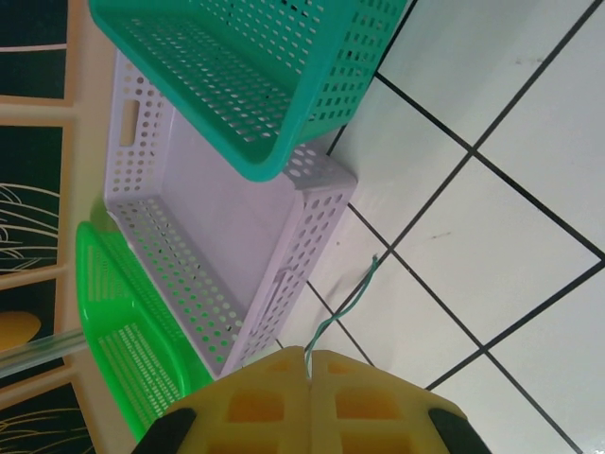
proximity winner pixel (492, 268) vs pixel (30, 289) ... pixel (492, 268)
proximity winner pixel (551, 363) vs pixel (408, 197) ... pixel (551, 363)
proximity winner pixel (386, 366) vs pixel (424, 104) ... pixel (424, 104)
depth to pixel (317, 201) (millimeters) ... 283
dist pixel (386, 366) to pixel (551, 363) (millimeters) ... 133
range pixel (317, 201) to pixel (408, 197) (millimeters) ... 72
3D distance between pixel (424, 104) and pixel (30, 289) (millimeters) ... 783
